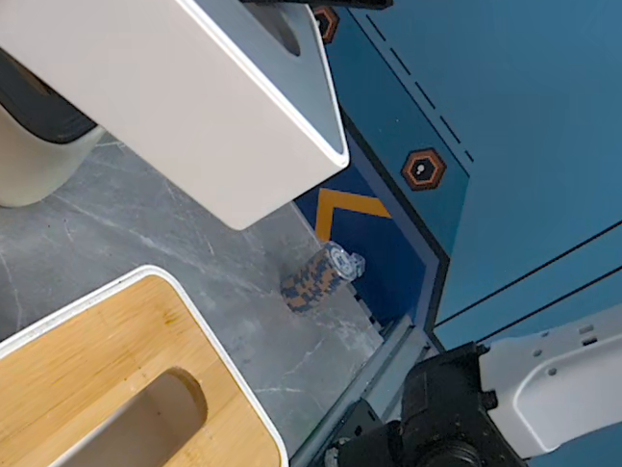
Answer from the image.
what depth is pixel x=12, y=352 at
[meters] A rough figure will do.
About 0.23 m.

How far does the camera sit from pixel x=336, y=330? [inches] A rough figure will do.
About 27 in.

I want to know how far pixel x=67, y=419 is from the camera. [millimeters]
About 234 mm.

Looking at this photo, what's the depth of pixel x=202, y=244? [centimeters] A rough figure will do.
About 59 cm.

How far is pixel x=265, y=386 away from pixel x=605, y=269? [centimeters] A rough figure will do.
About 39 cm.

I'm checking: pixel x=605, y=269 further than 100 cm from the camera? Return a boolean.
False

